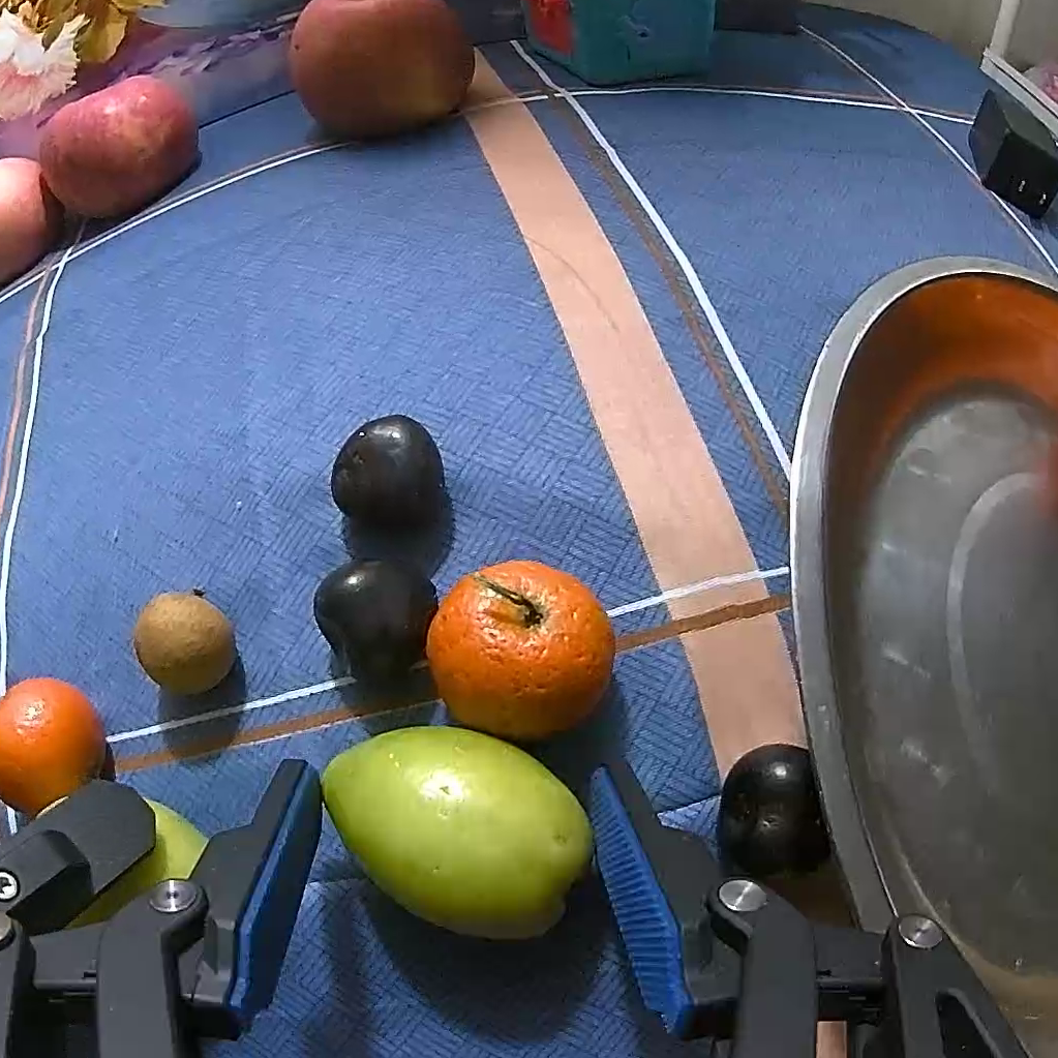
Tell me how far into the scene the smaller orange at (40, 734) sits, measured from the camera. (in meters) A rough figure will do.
0.13 meters.
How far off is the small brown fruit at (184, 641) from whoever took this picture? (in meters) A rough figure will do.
0.14 meters.
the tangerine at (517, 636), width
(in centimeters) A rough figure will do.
4 centimeters.
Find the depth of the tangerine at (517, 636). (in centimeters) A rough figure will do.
12 centimeters.
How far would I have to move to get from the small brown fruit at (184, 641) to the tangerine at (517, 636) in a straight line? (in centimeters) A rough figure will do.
8 centimeters.
